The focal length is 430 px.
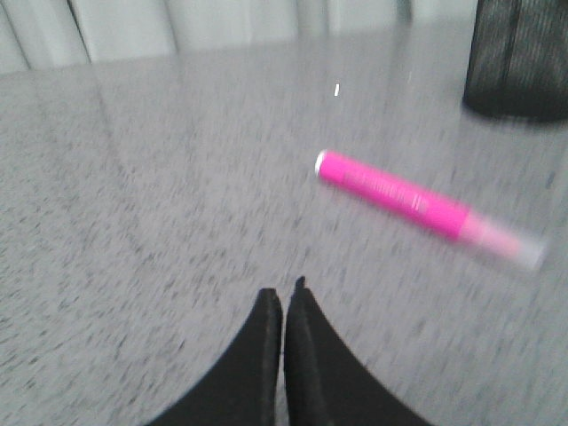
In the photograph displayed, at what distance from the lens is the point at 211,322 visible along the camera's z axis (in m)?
0.180

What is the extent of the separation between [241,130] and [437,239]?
7.39 inches

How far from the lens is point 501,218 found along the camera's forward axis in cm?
22.4

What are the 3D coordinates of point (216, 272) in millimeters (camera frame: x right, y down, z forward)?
(-33, 38, 206)

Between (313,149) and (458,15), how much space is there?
0.416 meters

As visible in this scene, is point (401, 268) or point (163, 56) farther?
point (163, 56)

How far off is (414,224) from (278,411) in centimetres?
12.0

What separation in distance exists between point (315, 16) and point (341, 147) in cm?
33.8

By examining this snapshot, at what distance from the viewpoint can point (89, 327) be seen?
18.4 cm

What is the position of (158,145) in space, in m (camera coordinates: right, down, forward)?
(-0.098, -0.037, 0.338)

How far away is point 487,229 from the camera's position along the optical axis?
0.213 m

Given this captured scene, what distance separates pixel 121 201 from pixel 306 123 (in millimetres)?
155

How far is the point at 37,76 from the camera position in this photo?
534 mm

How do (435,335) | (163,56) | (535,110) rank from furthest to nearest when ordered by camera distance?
(163,56) > (535,110) > (435,335)

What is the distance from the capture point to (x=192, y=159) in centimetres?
31.1

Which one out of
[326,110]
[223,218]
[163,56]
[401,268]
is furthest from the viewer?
[163,56]

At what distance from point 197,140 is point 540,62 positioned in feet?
0.802

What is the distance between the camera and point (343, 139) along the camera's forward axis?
31.9 centimetres

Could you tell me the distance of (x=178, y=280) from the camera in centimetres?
20.4

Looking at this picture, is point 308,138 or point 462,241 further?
point 308,138

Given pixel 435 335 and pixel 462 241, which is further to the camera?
pixel 462 241

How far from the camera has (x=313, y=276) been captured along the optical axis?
0.199 meters

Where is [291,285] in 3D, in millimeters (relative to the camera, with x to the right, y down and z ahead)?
(3, 41, 195)
